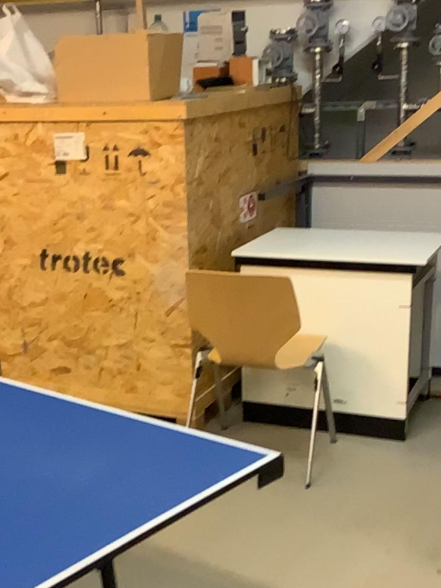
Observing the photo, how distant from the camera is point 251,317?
3449 millimetres

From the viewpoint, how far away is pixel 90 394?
418cm

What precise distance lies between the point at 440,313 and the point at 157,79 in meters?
1.81

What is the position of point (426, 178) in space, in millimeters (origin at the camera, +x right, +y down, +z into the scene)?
(1039, -577, 4907)

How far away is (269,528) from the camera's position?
3.21 meters

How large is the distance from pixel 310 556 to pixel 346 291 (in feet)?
4.04

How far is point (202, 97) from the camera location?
4102 millimetres

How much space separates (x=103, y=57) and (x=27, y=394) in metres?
1.98

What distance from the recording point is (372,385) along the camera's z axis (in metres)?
3.89

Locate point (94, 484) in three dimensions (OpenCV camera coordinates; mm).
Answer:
(-243, 368, 1819)

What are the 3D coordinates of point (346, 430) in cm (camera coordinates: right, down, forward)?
(54, 58, 406)

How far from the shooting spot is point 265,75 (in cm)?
484

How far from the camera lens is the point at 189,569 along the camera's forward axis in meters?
2.96

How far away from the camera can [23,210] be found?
4.10 metres

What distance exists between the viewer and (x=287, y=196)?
473 cm
